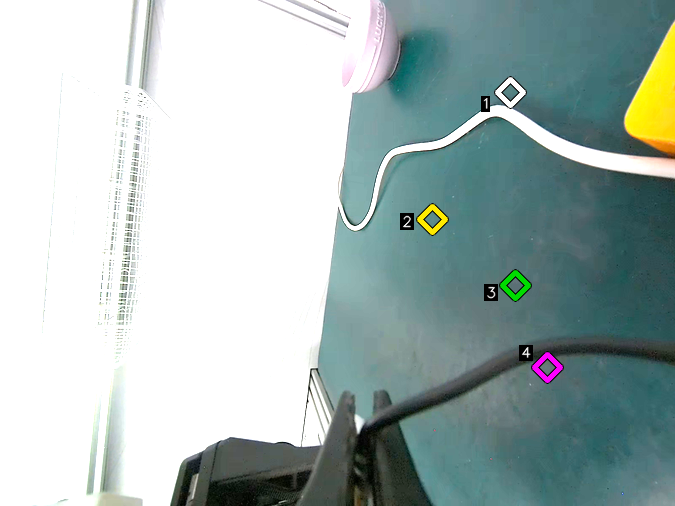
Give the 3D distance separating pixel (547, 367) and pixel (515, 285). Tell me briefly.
Around 5.2cm, point to point.
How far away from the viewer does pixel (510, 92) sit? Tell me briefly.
Somewhere near 21.5cm.
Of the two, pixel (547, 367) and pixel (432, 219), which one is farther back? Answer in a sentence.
My answer is pixel (432, 219).
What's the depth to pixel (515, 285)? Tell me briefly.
19.3cm from the camera.
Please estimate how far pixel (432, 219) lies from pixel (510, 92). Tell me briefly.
Straight line: 12.2cm.
